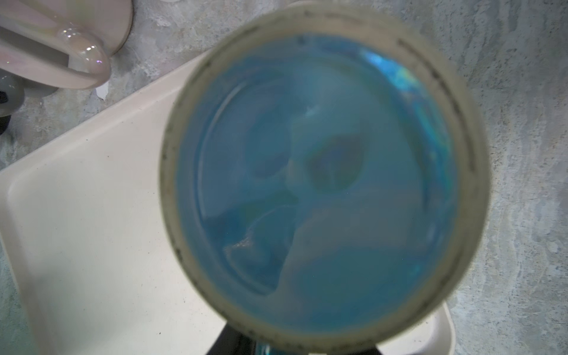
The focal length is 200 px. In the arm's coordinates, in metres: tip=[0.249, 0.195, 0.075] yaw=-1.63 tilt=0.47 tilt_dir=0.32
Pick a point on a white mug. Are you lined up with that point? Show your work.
White mug: pixel (83, 27)
Where the gripper would land: (306, 238)
Gap right in the picture ≈ -0.175 m
Gap up in the picture ≈ 0.155 m
Picture right, in the arm's axes = (cos(yaw), sin(yaw)) = (cos(-1.63), sin(-1.63)) = (-0.059, -0.998)
Picture up, in the arm's axes = (-sin(yaw), cos(yaw)) = (0.998, -0.059)
Move = gap right * picture right + gap up * picture up = -0.175 * (-0.059, -0.998) + 0.155 * (0.998, -0.059) = (0.165, 0.166) m
New position = tip + move = (0.249, 0.195) + (0.165, 0.166) = (0.414, 0.361) m
Distance to move = sqrt(0.165^2 + 0.166^2) = 0.234 m
Lined up (within 0.02 m)? 0.234 >= 0.02, so no
